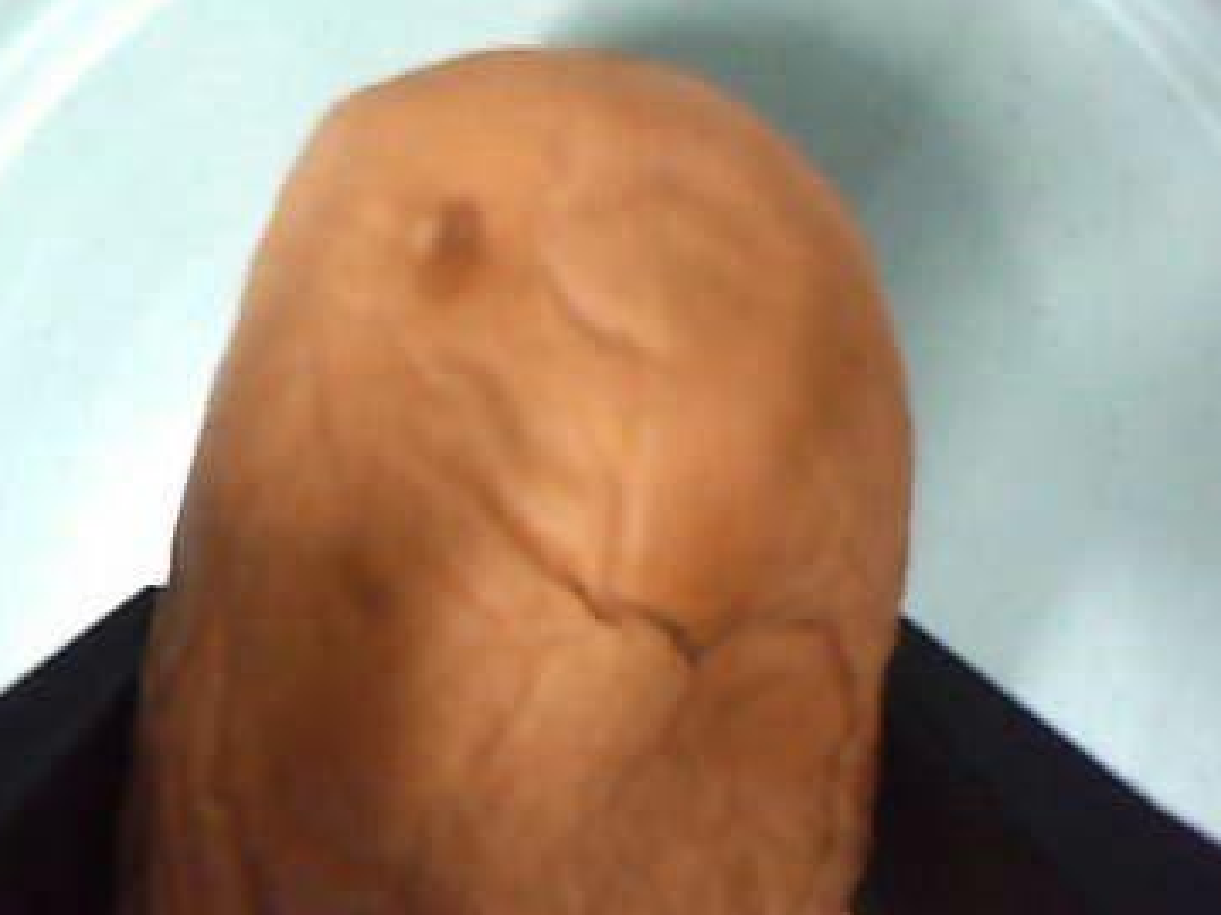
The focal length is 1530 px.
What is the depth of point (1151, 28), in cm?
13.3
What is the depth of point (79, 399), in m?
0.153
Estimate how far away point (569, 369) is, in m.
0.098
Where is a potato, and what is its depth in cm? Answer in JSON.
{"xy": [501, 794], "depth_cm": 8.9}
